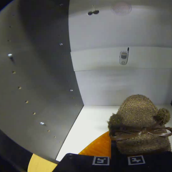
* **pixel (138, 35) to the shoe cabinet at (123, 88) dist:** 8.6 inches
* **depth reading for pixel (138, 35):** 9.4 inches
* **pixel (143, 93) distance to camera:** 12.7 inches
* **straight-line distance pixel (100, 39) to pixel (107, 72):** 5.1 inches
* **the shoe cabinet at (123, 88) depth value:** 13.4 inches
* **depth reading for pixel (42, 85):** 8.6 inches
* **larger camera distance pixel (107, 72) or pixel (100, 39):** Pixel (107, 72)
